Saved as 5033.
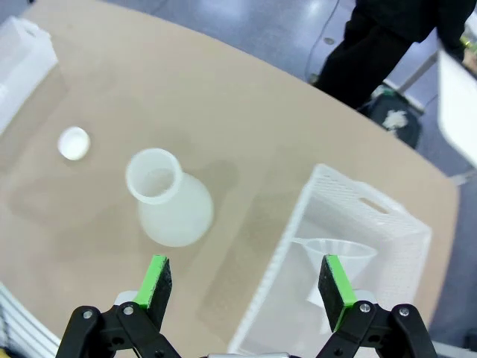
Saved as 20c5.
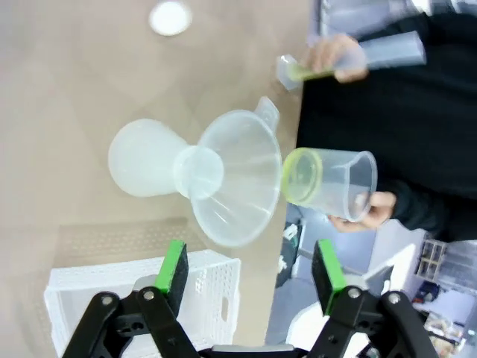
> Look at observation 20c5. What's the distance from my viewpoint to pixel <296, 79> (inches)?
Looks like 18.4 inches.
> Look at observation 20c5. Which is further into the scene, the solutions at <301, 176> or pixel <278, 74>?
Pixel <278, 74> is the farther one.
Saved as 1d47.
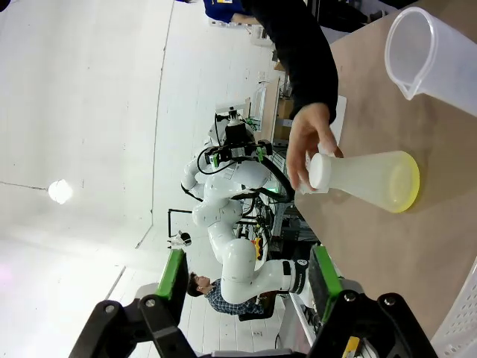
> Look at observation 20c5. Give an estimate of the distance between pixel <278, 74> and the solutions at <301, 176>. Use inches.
It's about 8.8 inches.
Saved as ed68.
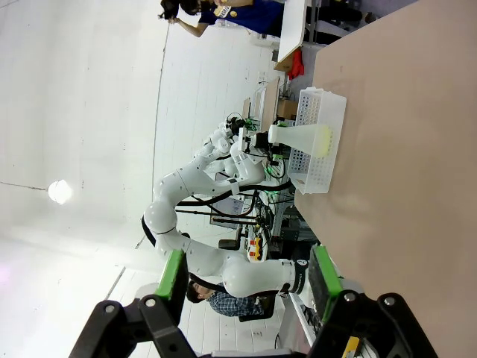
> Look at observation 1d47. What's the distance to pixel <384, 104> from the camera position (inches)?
I'd say 18.5 inches.
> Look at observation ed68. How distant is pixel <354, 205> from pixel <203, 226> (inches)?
They're about 144.4 inches apart.
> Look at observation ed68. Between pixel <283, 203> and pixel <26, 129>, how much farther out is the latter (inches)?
64.2 inches, approximately.
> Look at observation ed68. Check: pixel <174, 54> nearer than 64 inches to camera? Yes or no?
no
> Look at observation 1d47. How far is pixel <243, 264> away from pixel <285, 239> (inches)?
Estimated: 59.5 inches.
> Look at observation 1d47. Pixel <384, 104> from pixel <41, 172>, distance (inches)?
Around 200.1 inches, point to point.
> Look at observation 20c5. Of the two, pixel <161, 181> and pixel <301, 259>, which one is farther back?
Pixel <301, 259> is the more distant one.
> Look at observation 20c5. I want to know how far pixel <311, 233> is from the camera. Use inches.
Looks like 83.5 inches.
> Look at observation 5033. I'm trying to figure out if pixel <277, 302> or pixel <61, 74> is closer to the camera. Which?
Pixel <277, 302>.
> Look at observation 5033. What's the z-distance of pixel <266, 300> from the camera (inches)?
Close to 14.0 inches.
